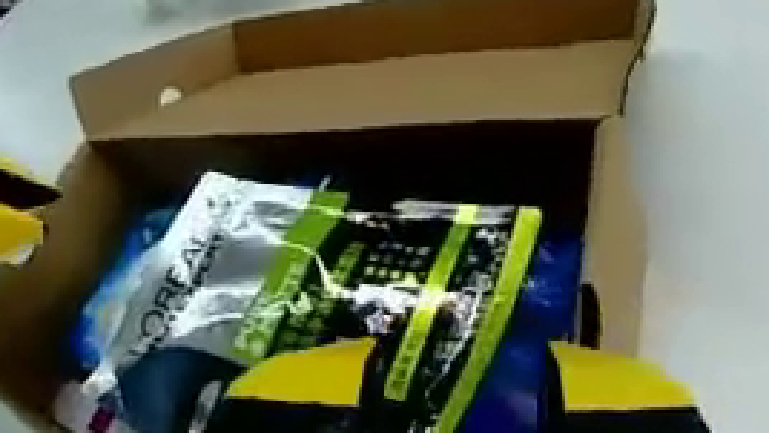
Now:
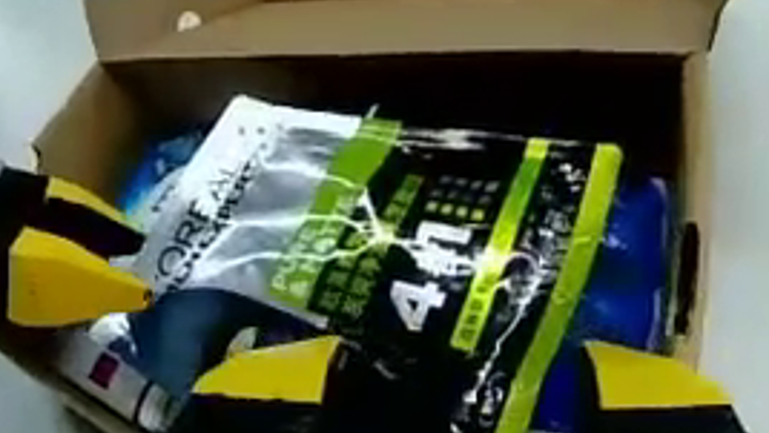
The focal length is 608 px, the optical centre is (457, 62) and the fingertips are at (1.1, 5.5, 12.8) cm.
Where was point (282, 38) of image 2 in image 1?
[250, 112]
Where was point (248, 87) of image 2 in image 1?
[216, 163]
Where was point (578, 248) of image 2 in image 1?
[496, 306]
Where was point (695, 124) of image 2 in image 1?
[602, 186]
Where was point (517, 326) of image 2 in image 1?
[441, 379]
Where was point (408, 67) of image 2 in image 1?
[356, 140]
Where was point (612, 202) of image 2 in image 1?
[533, 260]
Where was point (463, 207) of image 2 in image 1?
[397, 271]
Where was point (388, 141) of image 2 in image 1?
[336, 213]
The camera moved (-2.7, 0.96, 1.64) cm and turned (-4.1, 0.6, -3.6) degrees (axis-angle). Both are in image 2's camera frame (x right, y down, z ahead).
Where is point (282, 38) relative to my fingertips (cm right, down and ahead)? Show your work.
Same point in image 1: (250, 112)
Lens distortion: too large to triangulate
Estimated depth: about 27.1 cm
Right of the camera: about -8.0 cm
Down from the camera: about -1.1 cm
From the fingertips = (right, down, depth) - fingertips = (-8.0, -1.1, 27.1) - (1.1, 5.5, 12.8) = (-9.1, -6.6, 14.3) cm
Between the fingers? no
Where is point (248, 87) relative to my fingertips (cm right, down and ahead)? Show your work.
Same point in image 1: (216, 163)
Lens distortion: too large to triangulate
Estimated depth: about 25.7 cm
Right of the camera: about -9.2 cm
Down from the camera: about 1.1 cm
From the fingertips = (right, down, depth) - fingertips = (-9.2, 1.1, 25.7) - (1.1, 5.5, 12.8) = (-10.3, -4.4, 12.9) cm
Between the fingers? no
